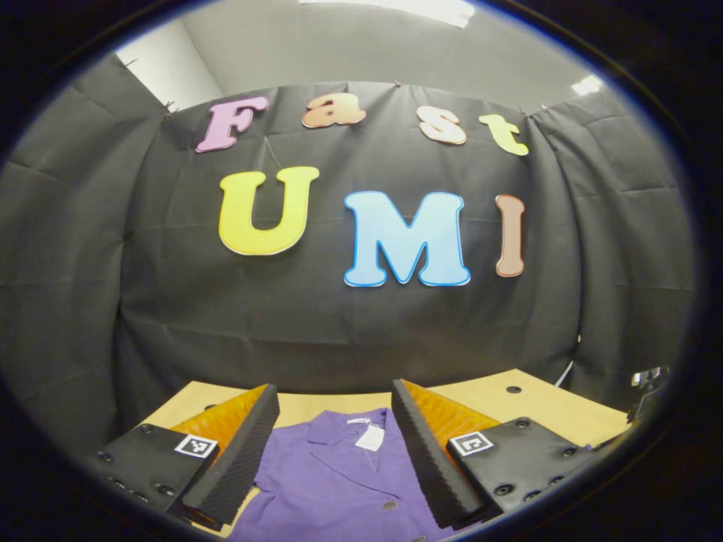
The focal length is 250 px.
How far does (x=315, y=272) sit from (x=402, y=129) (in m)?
0.701

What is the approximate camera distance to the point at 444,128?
0.797 meters

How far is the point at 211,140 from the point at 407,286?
1073mm

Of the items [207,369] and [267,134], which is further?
[267,134]

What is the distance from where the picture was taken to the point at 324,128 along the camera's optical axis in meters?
0.772

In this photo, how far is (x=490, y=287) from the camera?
0.717 metres

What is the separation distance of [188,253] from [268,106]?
0.819 meters

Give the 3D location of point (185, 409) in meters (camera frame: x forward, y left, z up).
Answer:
(0.420, 0.469, -0.435)

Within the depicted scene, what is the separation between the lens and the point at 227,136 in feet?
2.545

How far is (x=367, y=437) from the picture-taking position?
0.432 metres

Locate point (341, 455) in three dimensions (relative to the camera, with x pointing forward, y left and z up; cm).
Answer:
(35.9, 2.6, -43.7)

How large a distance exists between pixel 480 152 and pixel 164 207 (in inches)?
50.66

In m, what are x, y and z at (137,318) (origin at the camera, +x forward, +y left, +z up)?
(0.635, 0.893, -0.213)

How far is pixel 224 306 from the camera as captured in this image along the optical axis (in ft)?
2.188

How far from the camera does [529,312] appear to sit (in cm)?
73.5

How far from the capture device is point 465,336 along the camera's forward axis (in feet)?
2.328

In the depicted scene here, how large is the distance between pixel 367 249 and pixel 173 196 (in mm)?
804

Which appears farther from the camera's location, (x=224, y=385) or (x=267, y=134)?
(x=267, y=134)

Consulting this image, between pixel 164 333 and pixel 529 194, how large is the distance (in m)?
1.546

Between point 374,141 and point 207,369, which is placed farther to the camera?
point 374,141

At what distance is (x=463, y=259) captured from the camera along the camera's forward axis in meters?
0.713
